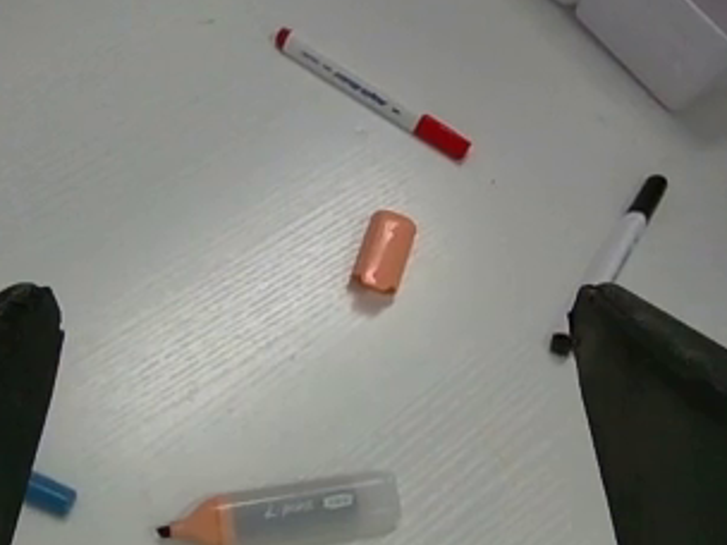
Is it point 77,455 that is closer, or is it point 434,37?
point 77,455

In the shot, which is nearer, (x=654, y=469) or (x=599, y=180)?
(x=654, y=469)

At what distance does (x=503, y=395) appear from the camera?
1.478ft

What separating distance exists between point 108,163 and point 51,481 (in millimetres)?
157

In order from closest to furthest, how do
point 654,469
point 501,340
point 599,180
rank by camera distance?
point 654,469
point 501,340
point 599,180

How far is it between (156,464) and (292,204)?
14.3 centimetres

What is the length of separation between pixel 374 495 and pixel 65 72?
0.867 feet

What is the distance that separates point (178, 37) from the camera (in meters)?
0.500

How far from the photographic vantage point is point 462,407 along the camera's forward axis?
444 millimetres

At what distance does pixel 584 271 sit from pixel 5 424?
0.393 meters

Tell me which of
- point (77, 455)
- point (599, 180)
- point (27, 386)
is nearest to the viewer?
point (27, 386)

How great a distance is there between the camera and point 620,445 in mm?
128

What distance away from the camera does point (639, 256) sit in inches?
19.53

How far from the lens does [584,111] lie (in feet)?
1.734

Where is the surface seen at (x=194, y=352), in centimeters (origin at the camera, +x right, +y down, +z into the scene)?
(-7.7, 3.6, 43.2)

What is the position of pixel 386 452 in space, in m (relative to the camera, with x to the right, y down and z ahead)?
(0.010, 0.081, 0.429)

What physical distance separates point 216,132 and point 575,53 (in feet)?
0.717

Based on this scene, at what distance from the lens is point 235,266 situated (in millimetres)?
452

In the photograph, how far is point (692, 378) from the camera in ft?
0.334

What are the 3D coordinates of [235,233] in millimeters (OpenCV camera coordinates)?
(-63, -20, 459)

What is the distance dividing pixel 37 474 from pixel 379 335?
0.537ft

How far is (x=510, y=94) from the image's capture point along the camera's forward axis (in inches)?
20.64

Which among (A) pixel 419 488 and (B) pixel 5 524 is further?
(A) pixel 419 488
